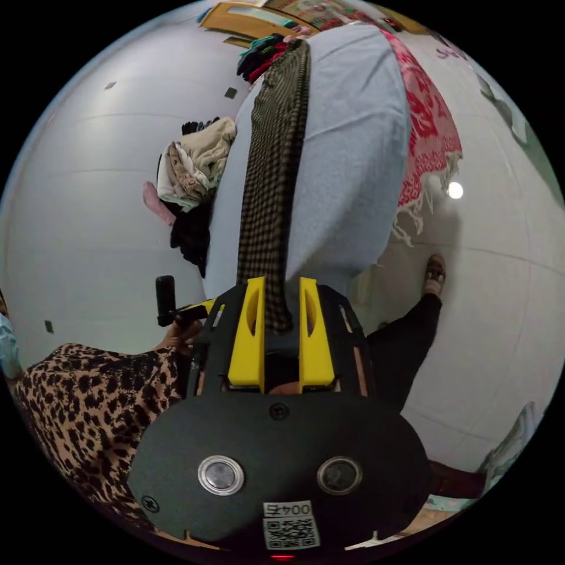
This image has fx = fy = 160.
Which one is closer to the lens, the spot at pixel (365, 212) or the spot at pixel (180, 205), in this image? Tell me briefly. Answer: The spot at pixel (365, 212) is closer to the camera.
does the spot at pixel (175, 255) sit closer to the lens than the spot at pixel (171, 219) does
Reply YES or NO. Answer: NO
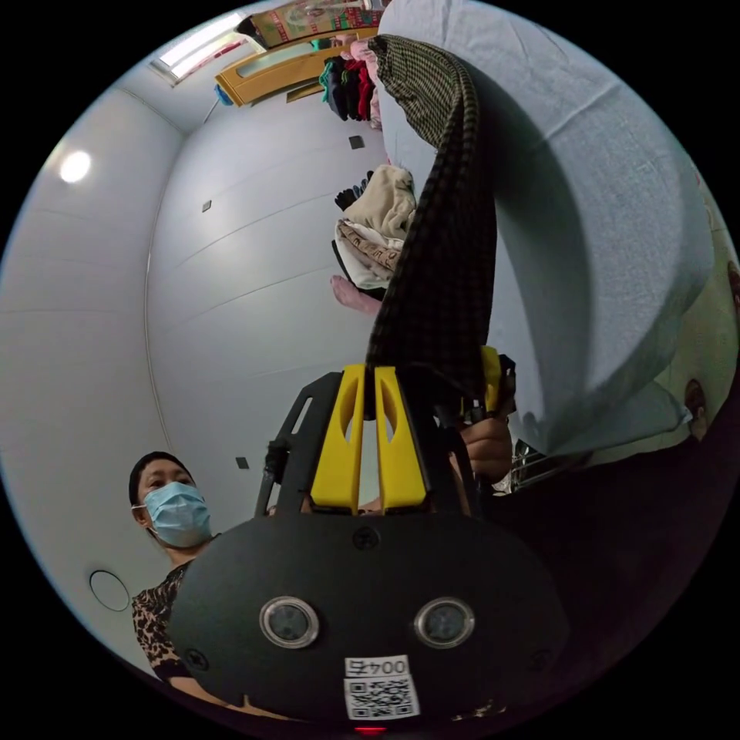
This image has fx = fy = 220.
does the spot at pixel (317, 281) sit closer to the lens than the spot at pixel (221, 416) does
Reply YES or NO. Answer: YES
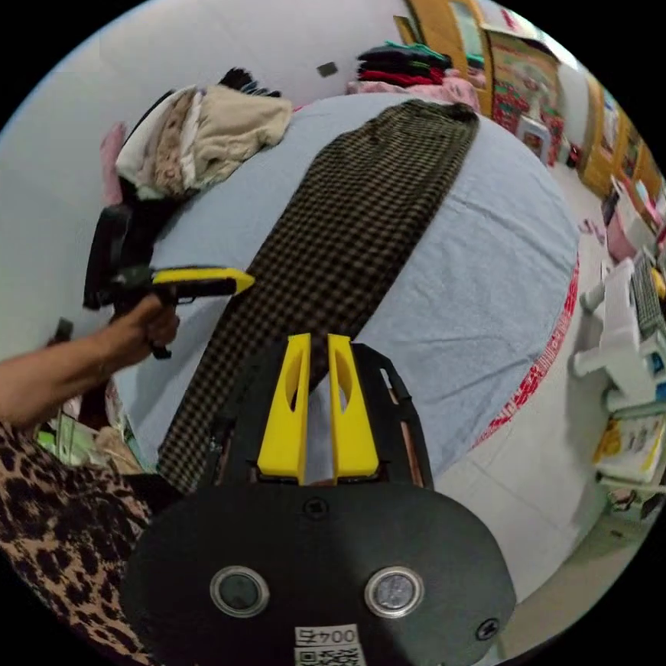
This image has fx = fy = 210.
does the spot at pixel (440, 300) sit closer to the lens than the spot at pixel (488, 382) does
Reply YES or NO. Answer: NO
